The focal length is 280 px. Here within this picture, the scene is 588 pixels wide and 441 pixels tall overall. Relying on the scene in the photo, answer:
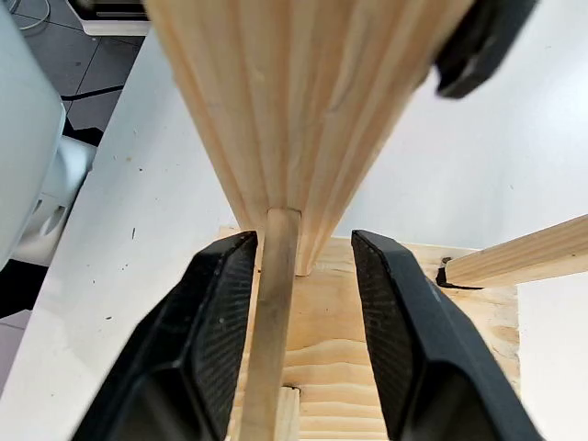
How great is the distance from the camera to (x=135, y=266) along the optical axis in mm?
219

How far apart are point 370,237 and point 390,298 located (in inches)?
1.18

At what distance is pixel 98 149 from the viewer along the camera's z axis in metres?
0.235

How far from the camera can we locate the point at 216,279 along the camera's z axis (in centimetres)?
6.6

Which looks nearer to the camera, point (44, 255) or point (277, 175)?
point (277, 175)

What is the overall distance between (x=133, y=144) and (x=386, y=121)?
0.787 feet

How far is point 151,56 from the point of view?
25.2cm

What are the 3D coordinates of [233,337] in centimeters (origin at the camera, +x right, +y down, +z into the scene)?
(-1.8, 2.9, 7.2)

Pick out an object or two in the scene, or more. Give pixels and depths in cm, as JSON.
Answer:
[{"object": "crossbar", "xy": [277, 313], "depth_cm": 9.2}]

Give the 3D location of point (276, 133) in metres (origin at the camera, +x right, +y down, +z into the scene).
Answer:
(-0.006, -0.023, 0.067)

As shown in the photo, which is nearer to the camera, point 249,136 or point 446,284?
point 249,136

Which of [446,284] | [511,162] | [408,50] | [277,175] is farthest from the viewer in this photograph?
[511,162]

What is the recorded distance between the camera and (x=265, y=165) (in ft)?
0.262

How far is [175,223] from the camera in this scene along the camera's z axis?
0.228 metres

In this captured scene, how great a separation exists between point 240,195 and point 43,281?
21.8 centimetres

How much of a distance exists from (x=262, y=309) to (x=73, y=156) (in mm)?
228

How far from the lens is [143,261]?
220 millimetres

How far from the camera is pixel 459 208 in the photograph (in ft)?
0.807
